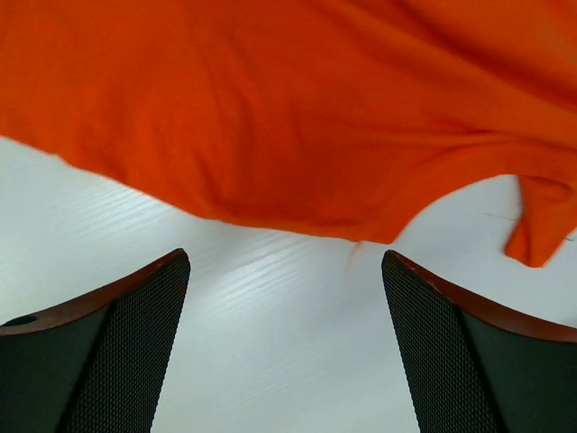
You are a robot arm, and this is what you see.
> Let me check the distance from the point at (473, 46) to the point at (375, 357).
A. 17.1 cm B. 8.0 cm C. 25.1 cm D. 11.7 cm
C.
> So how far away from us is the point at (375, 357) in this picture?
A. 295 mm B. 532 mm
A.
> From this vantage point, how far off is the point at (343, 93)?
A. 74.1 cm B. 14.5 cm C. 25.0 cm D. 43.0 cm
C.
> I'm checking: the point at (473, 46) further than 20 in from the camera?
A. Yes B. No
B.
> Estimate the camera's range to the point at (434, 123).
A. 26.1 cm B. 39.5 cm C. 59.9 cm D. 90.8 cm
A.
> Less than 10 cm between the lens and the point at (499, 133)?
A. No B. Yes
A.
